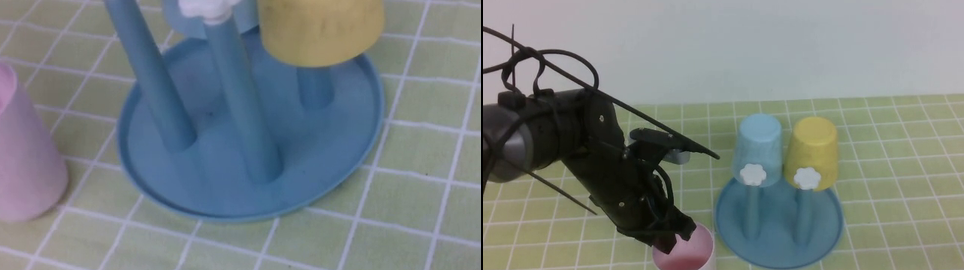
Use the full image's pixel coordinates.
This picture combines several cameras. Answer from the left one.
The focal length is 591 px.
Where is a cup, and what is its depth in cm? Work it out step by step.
Location: (8, 160)
Edge pixels: (15, 76), (15, 221)
Size in the image = 221 - 76 = 145 px
Real size: about 10.4 cm
Distance = focal length * real size / size in the image = 591 * 10.4 / 145 = 42.4 cm
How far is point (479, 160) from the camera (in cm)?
40.2
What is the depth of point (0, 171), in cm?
38.9
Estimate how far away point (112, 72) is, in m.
0.503
